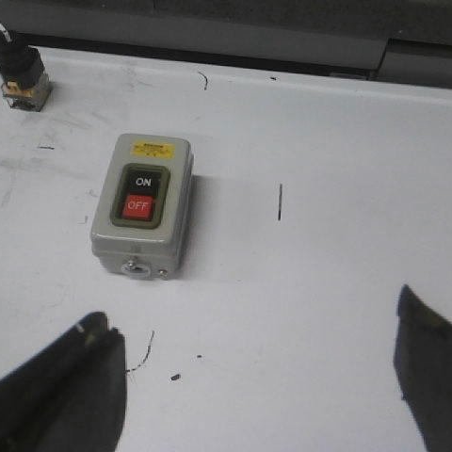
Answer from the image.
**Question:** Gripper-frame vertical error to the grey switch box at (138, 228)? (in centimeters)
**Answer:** 4.6 centimeters down

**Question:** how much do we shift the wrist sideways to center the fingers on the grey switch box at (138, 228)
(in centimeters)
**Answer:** 7.7 centimeters to the left

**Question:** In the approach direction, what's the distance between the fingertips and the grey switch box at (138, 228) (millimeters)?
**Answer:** 187 millimeters

